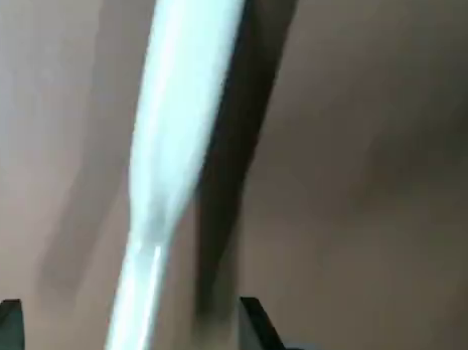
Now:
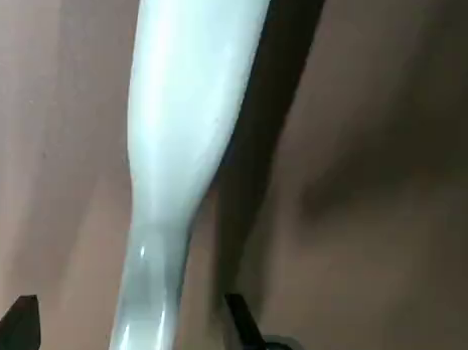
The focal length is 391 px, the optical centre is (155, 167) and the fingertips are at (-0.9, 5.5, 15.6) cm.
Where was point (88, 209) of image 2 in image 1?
[101, 228]
